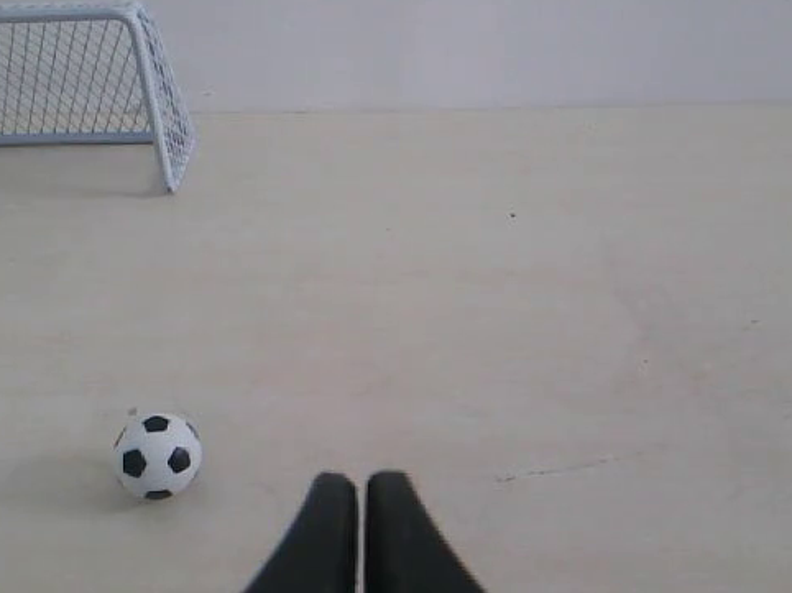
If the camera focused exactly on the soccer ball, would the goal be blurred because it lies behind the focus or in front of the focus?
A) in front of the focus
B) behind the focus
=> B) behind the focus
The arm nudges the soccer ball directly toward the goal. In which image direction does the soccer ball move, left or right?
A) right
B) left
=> B) left
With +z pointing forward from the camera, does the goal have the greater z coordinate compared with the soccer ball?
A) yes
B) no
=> A) yes
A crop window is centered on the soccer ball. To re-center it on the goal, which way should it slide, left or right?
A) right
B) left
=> B) left
